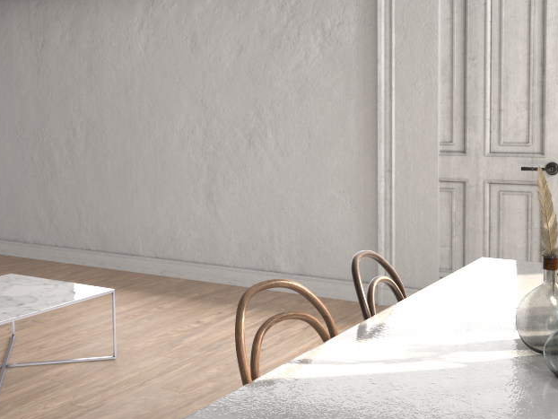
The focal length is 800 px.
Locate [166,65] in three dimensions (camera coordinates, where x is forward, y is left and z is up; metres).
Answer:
(6.42, 0.92, 1.17)

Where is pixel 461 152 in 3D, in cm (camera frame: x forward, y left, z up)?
(529, -120, 38)

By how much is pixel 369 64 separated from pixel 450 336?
365 cm

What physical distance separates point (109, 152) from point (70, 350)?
2.60m

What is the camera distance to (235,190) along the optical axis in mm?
6208

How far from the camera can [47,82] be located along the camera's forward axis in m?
7.15

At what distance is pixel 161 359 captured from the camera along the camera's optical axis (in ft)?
14.6

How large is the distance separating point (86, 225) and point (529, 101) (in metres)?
3.97

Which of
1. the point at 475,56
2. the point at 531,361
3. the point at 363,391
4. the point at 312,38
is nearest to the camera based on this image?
the point at 363,391

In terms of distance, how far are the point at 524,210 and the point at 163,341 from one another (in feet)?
7.89

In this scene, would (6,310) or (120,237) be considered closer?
(6,310)

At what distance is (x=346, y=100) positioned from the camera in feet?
18.5

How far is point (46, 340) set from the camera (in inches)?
189

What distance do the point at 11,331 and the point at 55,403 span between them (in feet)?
4.51

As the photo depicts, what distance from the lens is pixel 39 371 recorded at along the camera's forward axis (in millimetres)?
4236

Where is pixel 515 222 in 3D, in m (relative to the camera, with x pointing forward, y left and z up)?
(5.17, -1.51, -0.08)

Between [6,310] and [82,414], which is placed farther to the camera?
[6,310]

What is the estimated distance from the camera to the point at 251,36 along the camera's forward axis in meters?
5.97

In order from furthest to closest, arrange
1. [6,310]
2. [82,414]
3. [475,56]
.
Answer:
[475,56], [6,310], [82,414]

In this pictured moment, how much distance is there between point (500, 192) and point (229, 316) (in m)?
1.95

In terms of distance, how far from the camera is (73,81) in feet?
22.9

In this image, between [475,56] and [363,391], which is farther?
[475,56]

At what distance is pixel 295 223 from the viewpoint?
19.6 feet
